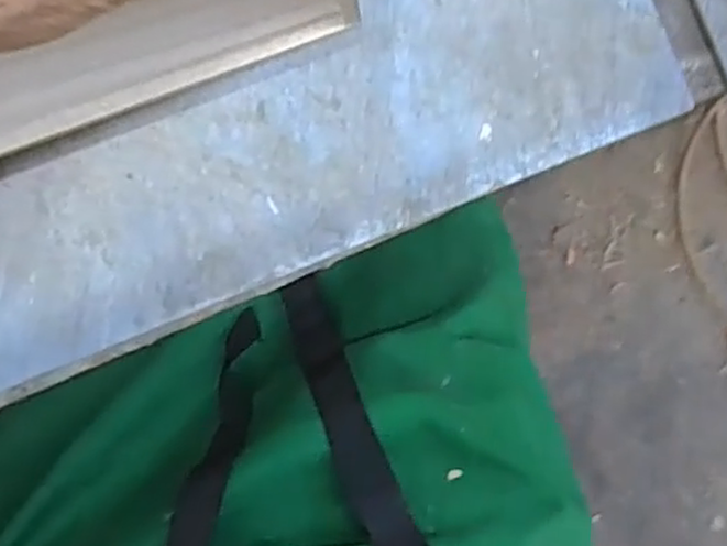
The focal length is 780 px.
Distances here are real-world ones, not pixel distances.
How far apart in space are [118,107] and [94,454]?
223mm

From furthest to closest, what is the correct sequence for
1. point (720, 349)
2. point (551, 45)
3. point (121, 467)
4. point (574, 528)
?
1. point (720, 349)
2. point (121, 467)
3. point (574, 528)
4. point (551, 45)

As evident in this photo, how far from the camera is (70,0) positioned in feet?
0.67

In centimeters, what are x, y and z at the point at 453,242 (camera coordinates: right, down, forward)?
(6.6, -2.2, 55.6)

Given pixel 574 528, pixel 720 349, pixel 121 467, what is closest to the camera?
pixel 574 528

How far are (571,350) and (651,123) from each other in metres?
0.70

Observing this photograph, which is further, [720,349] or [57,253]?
[720,349]

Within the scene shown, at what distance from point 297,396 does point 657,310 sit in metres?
0.70

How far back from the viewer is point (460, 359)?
19.72 inches

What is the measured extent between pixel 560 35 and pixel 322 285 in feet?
0.78

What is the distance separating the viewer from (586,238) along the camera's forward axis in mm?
1031

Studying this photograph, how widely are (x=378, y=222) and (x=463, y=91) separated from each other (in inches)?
3.06

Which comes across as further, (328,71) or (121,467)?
(121,467)

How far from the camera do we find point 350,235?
39.4 cm

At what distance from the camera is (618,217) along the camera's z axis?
1.03 m

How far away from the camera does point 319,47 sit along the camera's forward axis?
0.39m

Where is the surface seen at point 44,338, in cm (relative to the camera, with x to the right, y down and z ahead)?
(-13.6, 2.7, 40.0)

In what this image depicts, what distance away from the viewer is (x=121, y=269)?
1.304 ft

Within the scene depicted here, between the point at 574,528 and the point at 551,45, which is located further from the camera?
the point at 574,528

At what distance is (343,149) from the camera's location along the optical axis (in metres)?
0.39

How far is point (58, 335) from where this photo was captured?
0.40 m

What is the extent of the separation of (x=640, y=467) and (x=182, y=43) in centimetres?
90.7

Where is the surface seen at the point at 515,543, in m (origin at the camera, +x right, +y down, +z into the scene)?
(0.086, 0.147, 0.440)
